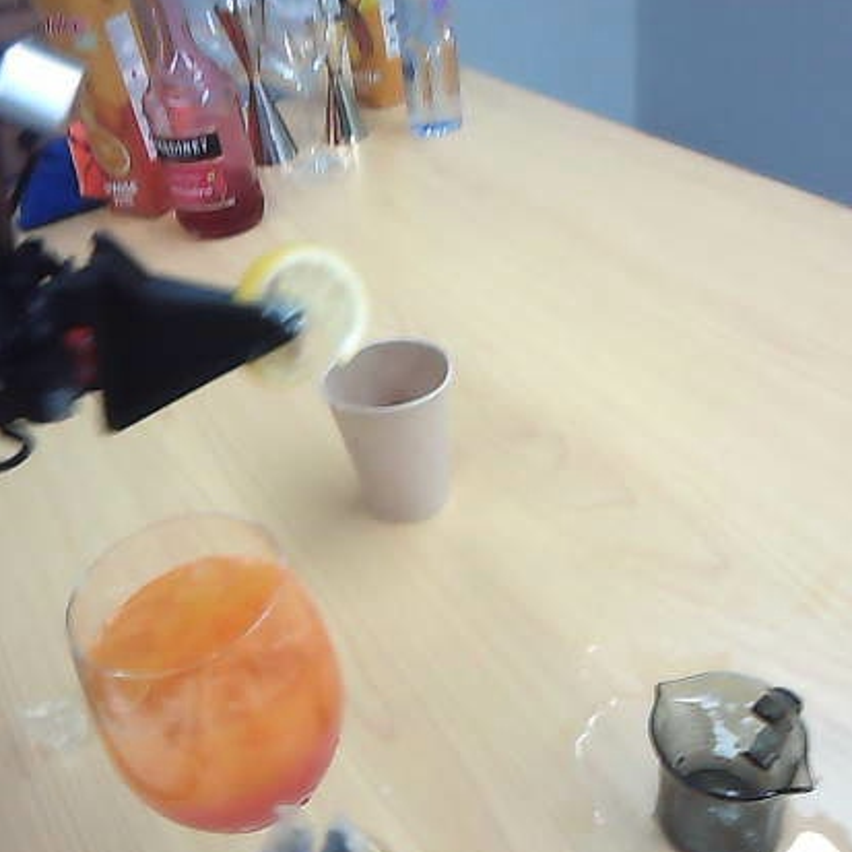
### How wide is the paper cup located at (401, 423), so I know how far to open the claw? Measure in inches. Number only.
2.5

### real length of the paper cup located at (401, 423)? Measure in inches. Number only.
4.2

### Please tell me whether the paper cup located at (401, 423) or the yellow lemon slice located at (314, 281) is farther from the camera.
paper cup

